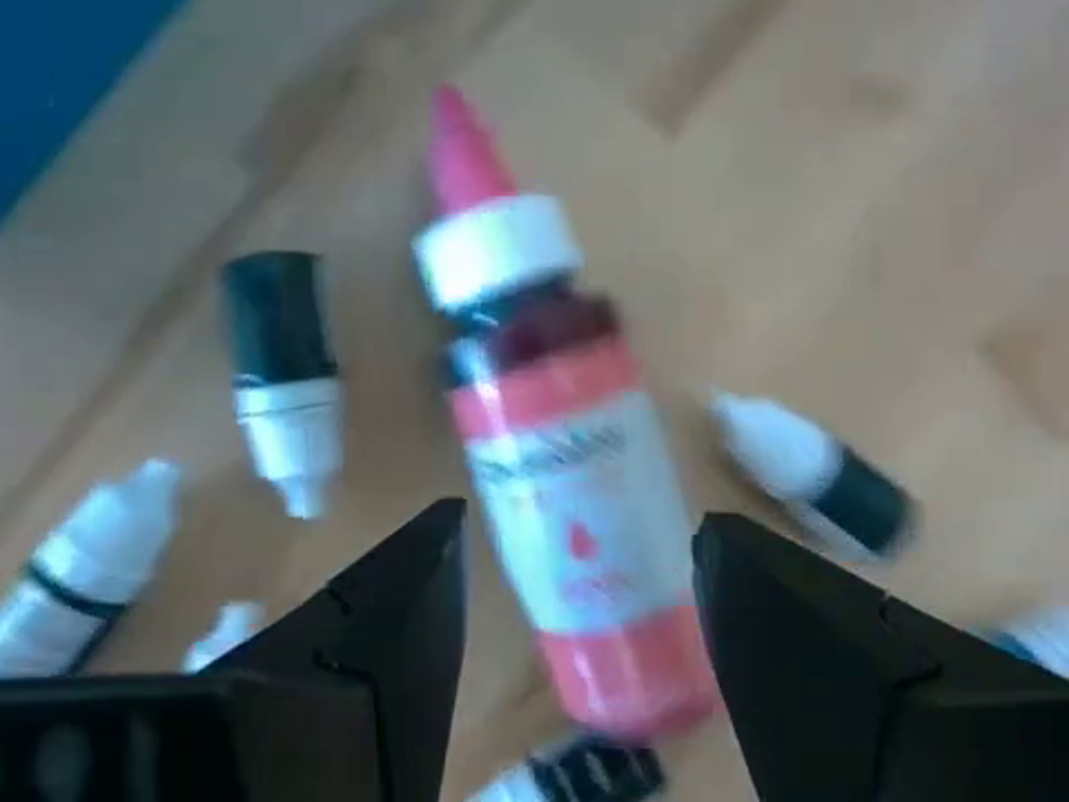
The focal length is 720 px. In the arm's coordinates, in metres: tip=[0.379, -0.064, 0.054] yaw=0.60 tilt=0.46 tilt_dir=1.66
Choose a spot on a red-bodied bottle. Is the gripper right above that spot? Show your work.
Red-bodied bottle: pixel (551, 446)
Going straight down, the gripper lands at: (540, 514)
Offset right in the image ≈ 0.002 m
Offset up in the image ≈ 0.013 m
Image right, in the arm's axes = (cos(yaw), sin(yaw)) = (cos(0.60), sin(0.60)) = (0.825, 0.565)
Image up, in the arm's axes = (-sin(yaw), cos(yaw)) = (-0.565, 0.825)
Move = offset right × image right + offset up × image up = 0.002 × (0.825, 0.565) + 0.013 × (-0.565, 0.825) = (-0.006, 0.012) m
New position = tip + move = (0.379, -0.064) + (-0.006, 0.012) = (0.373, -0.052) m
Length of the move = √((-0.006)² + 0.012²) = 0.013 m
Lined up (within 0.02 m)? 0.013 < 0.02, so yes
